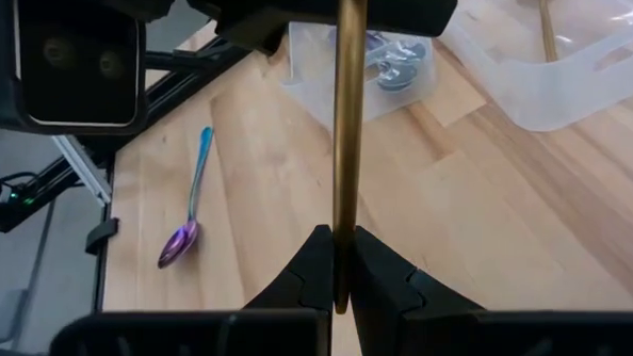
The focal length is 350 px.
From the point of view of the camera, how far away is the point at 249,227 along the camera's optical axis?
1.177 feet

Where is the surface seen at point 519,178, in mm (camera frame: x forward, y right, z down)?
(259, 152, 0)

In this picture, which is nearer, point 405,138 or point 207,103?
point 405,138

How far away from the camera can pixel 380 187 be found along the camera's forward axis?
311 mm

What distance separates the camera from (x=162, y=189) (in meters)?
0.463

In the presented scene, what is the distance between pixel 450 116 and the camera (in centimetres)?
31.1

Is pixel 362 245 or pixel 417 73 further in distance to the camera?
pixel 417 73

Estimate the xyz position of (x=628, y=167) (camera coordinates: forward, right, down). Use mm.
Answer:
(231, 207, -7)

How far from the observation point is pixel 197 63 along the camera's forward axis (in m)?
0.514

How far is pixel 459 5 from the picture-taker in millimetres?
368

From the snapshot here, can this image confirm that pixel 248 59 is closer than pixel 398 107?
No

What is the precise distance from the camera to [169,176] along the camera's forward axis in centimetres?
47.1

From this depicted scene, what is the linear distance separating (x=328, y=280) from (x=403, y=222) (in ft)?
0.746

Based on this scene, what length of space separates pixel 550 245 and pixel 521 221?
23 mm

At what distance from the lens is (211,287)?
0.344m

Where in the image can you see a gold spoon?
(547, 25)

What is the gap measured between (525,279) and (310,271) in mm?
213

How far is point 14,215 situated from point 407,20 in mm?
767
